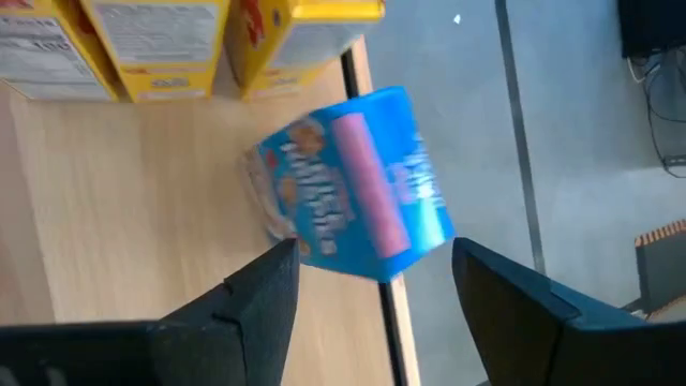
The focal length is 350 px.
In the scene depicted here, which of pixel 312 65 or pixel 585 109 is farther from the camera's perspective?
pixel 585 109

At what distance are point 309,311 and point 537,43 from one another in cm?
199.4

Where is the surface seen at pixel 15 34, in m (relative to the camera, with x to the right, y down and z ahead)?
(-0.114, -0.054, 0.117)

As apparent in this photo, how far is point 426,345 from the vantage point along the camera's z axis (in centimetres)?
140.1

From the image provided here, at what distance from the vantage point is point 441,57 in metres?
1.481

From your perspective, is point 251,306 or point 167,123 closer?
point 251,306

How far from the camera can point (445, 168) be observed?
57.87 inches

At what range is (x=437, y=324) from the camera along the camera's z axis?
1.431m

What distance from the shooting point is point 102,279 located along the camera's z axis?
0.192 meters

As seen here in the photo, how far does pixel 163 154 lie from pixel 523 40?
193.6 centimetres

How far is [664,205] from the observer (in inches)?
88.18

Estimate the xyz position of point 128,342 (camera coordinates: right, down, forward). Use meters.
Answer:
(-0.023, 0.015, 0.035)

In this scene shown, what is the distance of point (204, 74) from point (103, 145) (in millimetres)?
74

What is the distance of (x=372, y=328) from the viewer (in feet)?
0.875

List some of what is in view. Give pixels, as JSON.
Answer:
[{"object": "blue cereal box", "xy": [348, 182]}]

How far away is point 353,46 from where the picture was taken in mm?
274

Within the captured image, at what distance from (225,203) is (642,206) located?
2694 mm

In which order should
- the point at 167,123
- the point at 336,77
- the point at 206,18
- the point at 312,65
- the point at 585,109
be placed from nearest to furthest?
the point at 206,18 < the point at 312,65 < the point at 167,123 < the point at 336,77 < the point at 585,109
